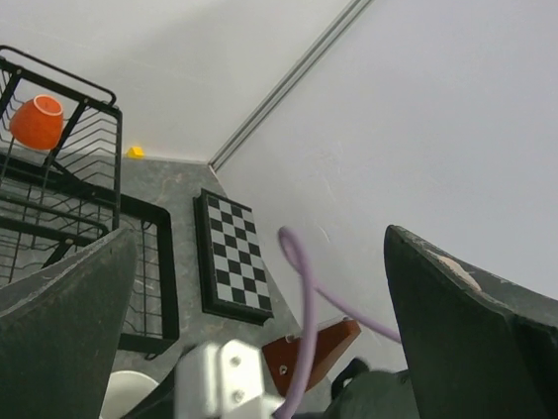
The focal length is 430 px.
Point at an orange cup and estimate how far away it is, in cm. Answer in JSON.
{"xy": [37, 122], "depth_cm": 55.3}
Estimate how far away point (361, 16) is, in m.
0.987
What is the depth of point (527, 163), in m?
0.767
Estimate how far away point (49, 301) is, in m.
0.089
